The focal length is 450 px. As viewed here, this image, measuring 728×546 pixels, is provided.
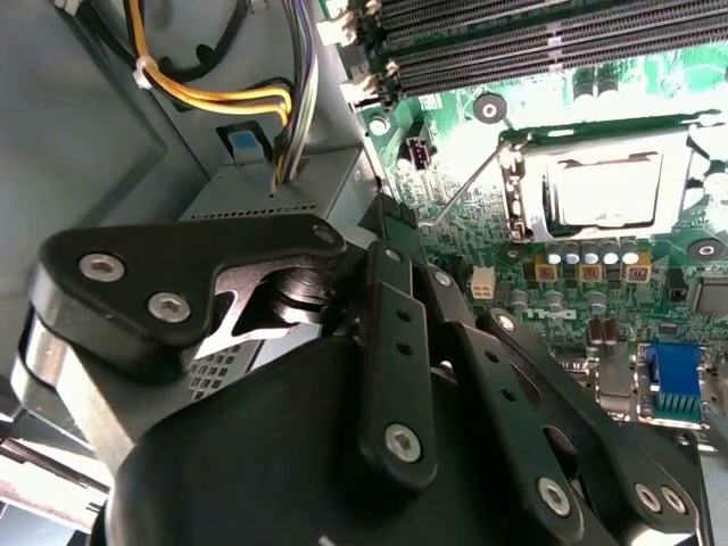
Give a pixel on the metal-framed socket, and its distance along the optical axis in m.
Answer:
(516,188), 0.178 m

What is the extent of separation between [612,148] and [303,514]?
0.155 meters

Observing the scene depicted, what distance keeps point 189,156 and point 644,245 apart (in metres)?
0.223

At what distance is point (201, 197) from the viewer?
22.4 centimetres

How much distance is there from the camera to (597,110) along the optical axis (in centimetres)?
15.2

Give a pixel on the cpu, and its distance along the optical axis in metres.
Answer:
(602, 188), 0.164 metres

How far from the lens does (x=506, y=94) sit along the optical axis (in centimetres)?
15.7

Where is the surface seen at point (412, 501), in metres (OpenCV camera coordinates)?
(0.007, 0.032, 0.062)

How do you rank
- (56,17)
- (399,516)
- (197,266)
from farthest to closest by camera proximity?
(56,17) → (197,266) → (399,516)

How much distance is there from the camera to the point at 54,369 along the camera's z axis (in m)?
0.078

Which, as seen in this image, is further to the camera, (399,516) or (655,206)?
(655,206)

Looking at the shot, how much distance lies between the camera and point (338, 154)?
20.5 centimetres

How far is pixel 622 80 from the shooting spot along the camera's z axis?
14.2 centimetres

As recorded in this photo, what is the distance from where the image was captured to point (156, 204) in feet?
0.727

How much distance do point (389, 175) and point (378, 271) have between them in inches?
3.69

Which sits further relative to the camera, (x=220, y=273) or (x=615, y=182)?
(x=615, y=182)

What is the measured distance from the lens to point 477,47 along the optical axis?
0.466 ft

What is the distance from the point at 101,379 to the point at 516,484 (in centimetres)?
6.7

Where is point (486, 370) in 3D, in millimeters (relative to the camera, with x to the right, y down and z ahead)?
(25, 20, 90)
